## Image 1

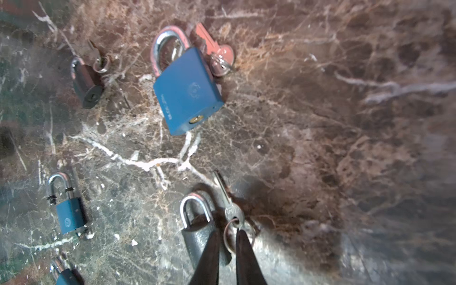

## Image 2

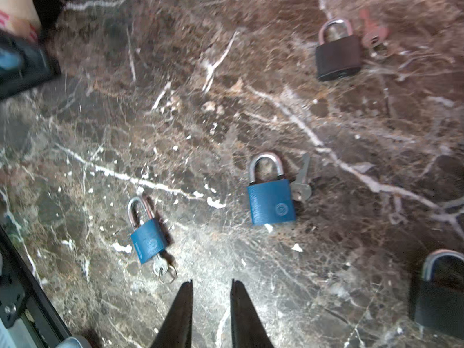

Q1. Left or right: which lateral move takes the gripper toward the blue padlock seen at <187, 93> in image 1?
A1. Left

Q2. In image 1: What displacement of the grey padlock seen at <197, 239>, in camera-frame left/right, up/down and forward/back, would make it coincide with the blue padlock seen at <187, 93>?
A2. 0.005 m left / 0.093 m up / 0.008 m back

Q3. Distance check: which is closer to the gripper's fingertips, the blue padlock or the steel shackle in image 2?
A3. The blue padlock

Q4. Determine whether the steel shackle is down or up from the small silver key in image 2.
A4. Down

